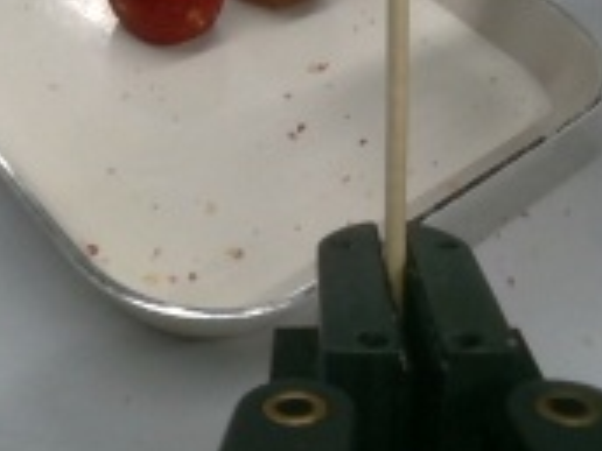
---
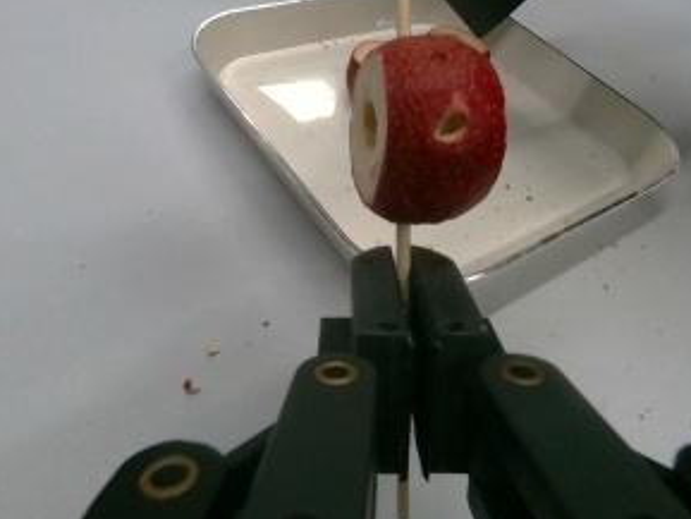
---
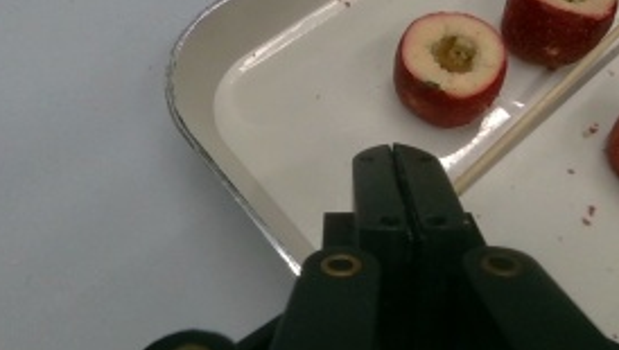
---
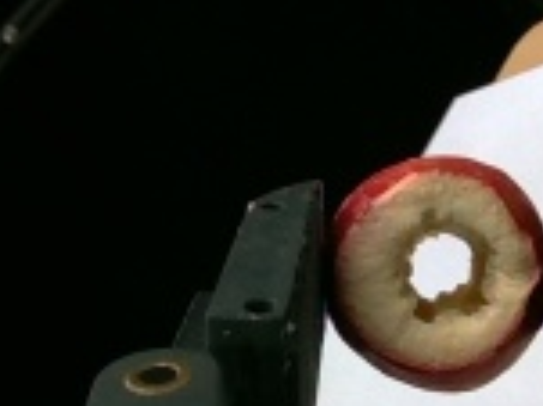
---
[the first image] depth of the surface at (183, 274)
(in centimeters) 15.3 centimeters.
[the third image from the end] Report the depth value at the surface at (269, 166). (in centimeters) 18.2 centimeters.
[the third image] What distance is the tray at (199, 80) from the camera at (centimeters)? 13.5 centimeters.
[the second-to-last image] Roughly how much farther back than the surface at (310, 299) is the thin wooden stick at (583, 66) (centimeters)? 7.7 centimeters.
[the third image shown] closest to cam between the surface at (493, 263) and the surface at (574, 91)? The surface at (493, 263).
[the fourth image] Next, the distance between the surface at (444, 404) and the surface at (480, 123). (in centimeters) 25.4 centimeters.
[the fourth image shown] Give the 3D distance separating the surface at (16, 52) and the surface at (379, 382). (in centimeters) 95.9 centimeters.
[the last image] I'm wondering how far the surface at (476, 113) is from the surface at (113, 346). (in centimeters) 85.4 centimeters.
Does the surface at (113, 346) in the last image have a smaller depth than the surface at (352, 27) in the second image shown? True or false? False.
